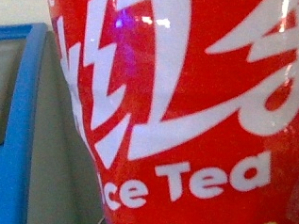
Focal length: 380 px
**Question:** Determine whether the drink located at (224, 94) is located at a distance greater than 100 millimetres from the camera. Write 1 for yes and 0 for no.
**Answer:** 0

**Question:** Which one is closer up, pixel (271, 11) or pixel (27, 71)? Tell me briefly.
**Answer:** Pixel (271, 11), I think.

**Question:** Could you check if pixel (258, 63) is closer to the camera than 100 millimetres? Write 1 for yes and 0 for no.
**Answer:** 1

**Question:** depth from camera for pixel (174, 206)
Answer in millimetres. No need to be exact. Tell me briefly.
**Answer:** Close to 60 millimetres.

**Question:** does pixel (29, 66) sit closer to the lens than pixel (94, 146) does
Write 1 for yes and 0 for no.
**Answer:** 0

